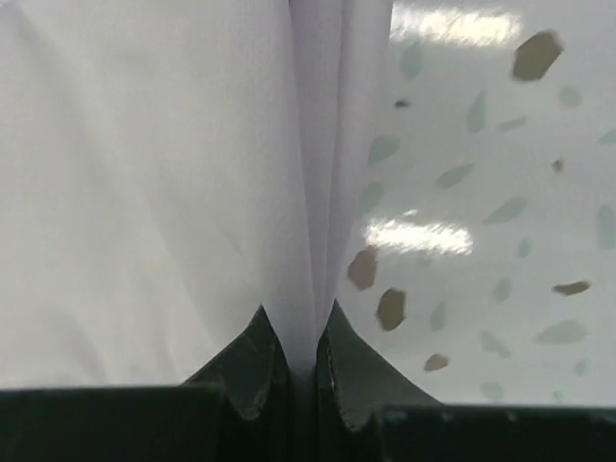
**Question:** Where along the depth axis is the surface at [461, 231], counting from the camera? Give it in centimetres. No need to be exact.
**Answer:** Close to 21 centimetres.

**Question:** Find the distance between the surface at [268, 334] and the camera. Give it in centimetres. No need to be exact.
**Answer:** The surface at [268, 334] sits about 10 centimetres away.

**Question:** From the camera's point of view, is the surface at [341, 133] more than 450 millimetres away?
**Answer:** no

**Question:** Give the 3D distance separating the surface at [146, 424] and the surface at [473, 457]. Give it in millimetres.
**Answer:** That's roughly 20 millimetres.

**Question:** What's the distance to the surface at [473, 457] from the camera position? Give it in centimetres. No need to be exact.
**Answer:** 3 centimetres from the camera.

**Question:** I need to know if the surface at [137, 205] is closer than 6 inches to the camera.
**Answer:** no

